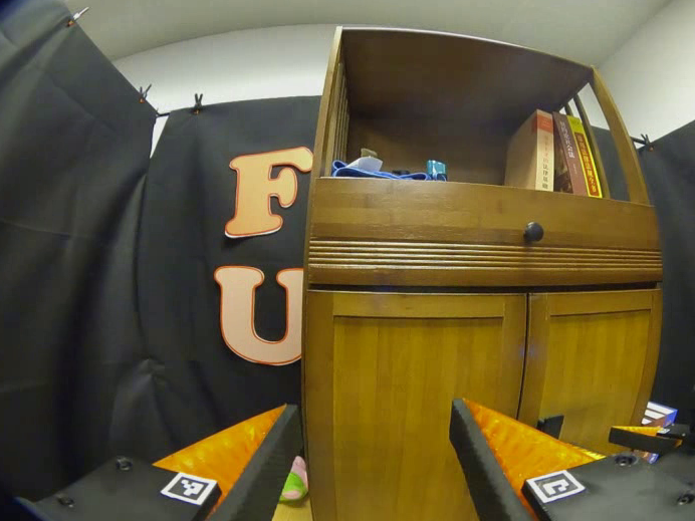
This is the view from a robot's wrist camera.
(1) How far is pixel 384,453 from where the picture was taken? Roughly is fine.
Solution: Pixel 384,453 sits about 14 inches away.
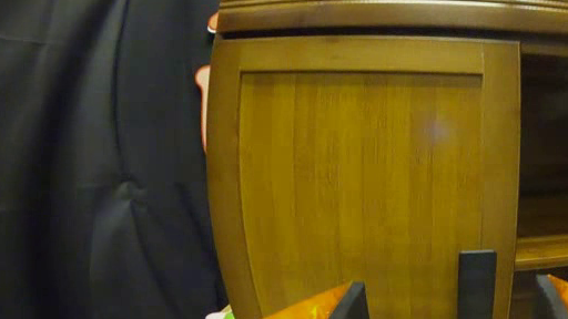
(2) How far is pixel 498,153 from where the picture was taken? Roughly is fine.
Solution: Pixel 498,153 sits about 10 inches away.
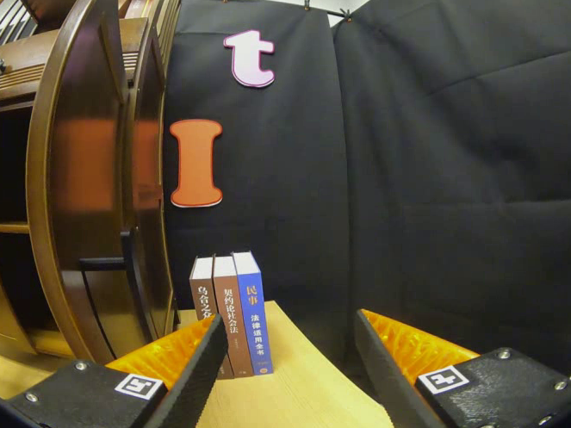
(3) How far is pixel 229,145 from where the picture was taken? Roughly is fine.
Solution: Pixel 229,145 sits about 35 inches away.
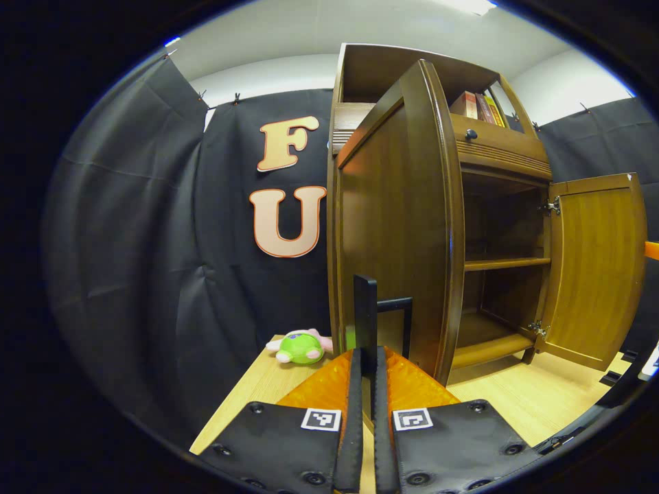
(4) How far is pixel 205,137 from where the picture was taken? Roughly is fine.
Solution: Pixel 205,137 sits about 13 inches away.
